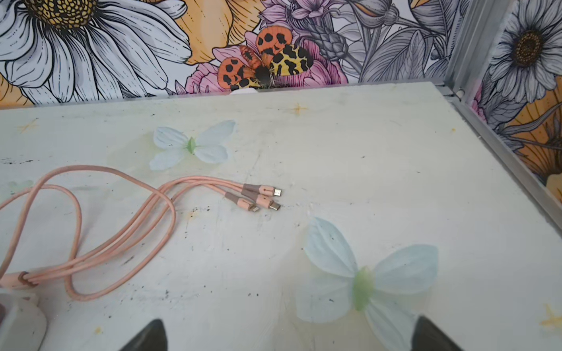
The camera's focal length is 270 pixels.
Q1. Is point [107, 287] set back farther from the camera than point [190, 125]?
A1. No

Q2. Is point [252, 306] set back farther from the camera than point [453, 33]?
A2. No

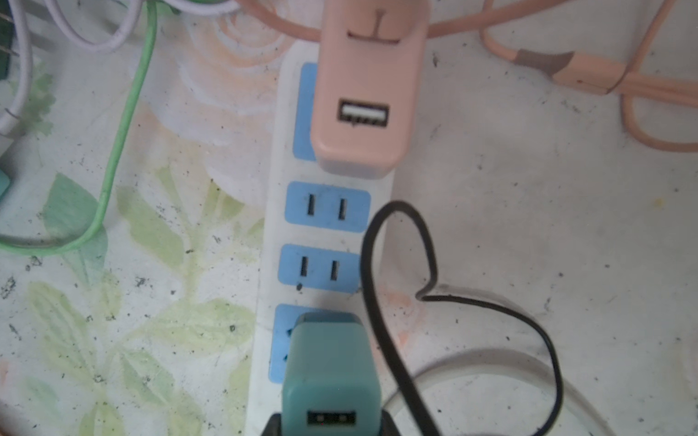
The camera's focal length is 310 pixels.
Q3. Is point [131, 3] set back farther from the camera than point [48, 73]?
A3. No

